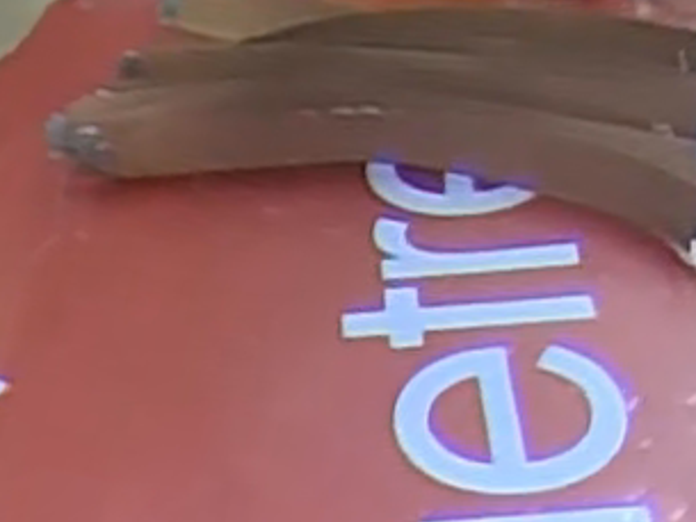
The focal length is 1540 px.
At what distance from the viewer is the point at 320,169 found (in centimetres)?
46.8

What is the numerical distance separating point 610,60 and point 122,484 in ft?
0.633

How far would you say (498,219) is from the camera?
443 millimetres

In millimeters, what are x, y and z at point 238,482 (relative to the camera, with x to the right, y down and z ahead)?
(-26, 53, 367)

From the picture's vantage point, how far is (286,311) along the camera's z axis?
16.23 inches

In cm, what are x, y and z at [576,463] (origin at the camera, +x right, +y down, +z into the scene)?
(5.3, 4.8, 36.2)

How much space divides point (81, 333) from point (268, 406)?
0.061 m

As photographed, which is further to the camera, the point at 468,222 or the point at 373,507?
the point at 468,222

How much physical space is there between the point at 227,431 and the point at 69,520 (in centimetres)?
4.5

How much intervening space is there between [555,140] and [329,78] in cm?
7.0

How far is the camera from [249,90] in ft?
1.521

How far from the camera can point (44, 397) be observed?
39.6cm

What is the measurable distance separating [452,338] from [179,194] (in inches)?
4.13

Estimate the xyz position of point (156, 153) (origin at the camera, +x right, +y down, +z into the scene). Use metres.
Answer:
(-0.058, -0.032, 0.467)

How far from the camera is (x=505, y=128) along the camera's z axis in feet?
1.479

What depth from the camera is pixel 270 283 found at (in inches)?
16.65

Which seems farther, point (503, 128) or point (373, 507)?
point (503, 128)

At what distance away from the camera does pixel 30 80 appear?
1.687ft

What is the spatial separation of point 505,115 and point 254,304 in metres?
0.095

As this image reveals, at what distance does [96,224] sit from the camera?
454 millimetres
